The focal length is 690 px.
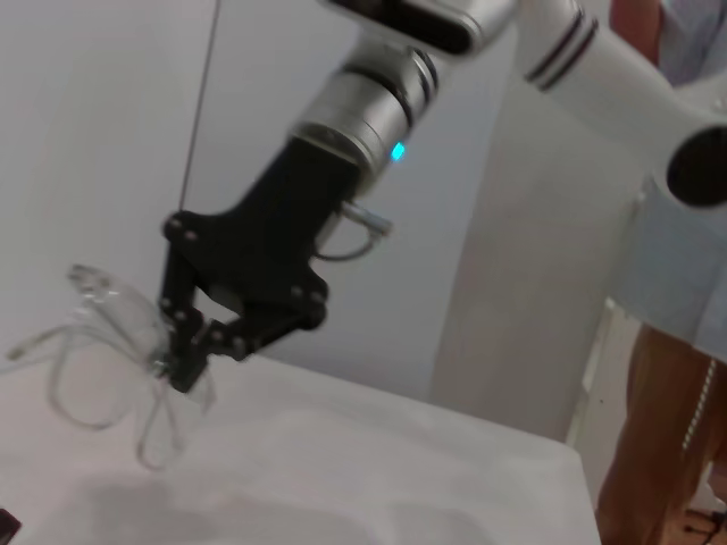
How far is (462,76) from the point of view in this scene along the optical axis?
0.878 m

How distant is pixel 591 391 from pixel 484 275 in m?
0.440

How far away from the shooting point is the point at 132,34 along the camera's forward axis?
2.399 ft

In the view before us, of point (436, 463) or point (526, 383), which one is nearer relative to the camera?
point (436, 463)

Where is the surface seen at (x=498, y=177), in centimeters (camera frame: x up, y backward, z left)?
(26.4, -186.3, -38.1)

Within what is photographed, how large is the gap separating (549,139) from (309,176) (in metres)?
1.560

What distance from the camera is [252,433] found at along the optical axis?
26.85 inches

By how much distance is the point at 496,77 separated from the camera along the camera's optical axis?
0.879 m

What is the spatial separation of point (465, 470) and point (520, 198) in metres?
1.277

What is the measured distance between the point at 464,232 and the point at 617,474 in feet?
2.023

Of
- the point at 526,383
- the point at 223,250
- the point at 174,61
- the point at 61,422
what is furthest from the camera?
the point at 526,383

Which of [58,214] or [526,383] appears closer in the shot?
[58,214]

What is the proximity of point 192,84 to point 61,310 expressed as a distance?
0.326 meters

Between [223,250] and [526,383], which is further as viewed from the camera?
[526,383]

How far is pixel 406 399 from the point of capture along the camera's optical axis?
88.9cm

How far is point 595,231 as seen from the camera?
187.8 centimetres

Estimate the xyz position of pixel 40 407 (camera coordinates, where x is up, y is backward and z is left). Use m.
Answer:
(-0.120, -0.636, 0.287)

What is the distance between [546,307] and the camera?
6.309ft

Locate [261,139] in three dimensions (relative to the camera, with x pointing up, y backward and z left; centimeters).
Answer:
(17.8, -90.3, 12.3)

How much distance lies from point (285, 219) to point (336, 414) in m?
0.432

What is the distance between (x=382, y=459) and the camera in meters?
0.687

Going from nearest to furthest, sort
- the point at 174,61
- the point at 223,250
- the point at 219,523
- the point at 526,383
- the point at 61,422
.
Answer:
the point at 223,250 → the point at 219,523 → the point at 61,422 → the point at 174,61 → the point at 526,383

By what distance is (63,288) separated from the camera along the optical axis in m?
0.730
